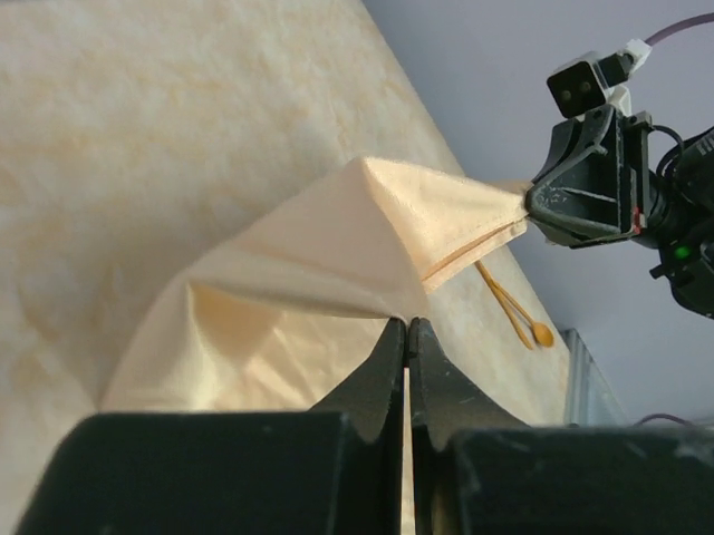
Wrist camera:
The nearer to the camera, of the surface at (241,385) and the surface at (354,21), is the surface at (241,385).
The nearer to the camera, of the surface at (701,418) and the surface at (614,233), is the surface at (614,233).
The nearer to the camera, of the surface at (227,132) and the surface at (395,155), is the surface at (227,132).
Straight-line distance, the surface at (354,21) to the surface at (227,132): 32.2 centimeters.
The surface at (144,26) sits 36.9 centimeters from the camera.
The straight-line distance between the surface at (144,26) and the surface at (241,385) is 27.0 centimeters.
